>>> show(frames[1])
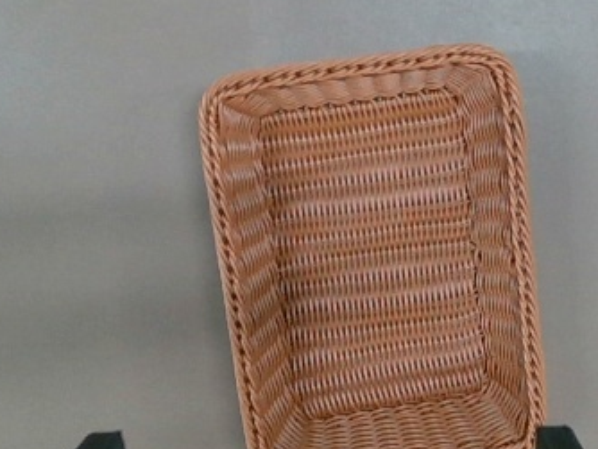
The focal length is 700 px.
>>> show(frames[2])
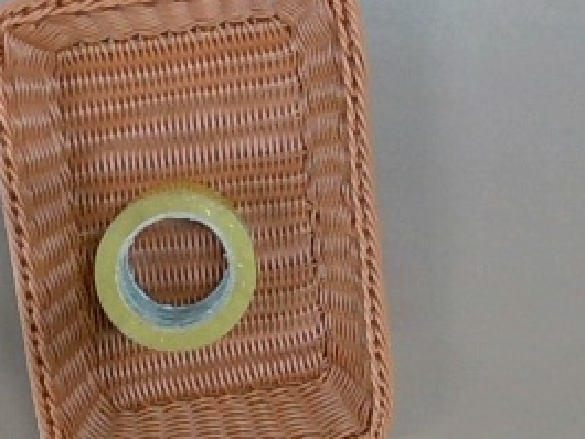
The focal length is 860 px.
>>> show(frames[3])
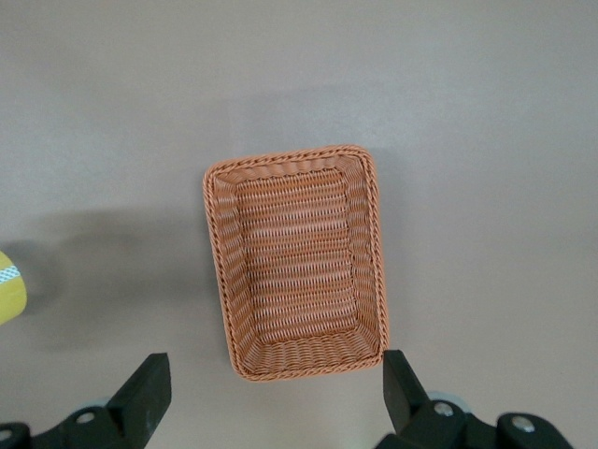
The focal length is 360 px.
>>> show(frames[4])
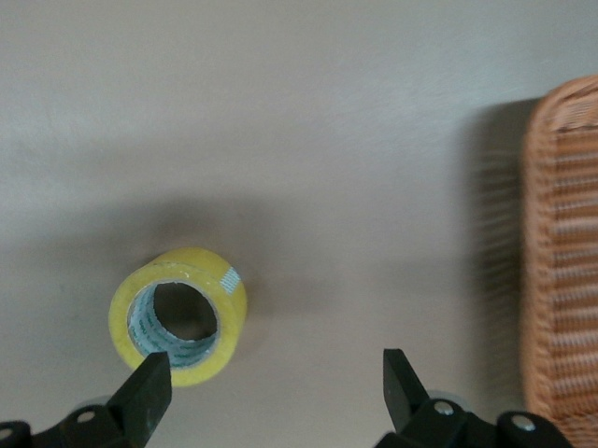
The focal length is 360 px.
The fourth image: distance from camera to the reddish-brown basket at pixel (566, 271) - 30.3cm
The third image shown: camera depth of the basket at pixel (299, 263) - 58.2cm
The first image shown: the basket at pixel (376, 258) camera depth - 59.3cm
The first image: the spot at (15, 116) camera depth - 60.7cm
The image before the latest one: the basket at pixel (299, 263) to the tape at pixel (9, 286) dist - 38.3cm
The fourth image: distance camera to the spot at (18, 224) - 30.2cm
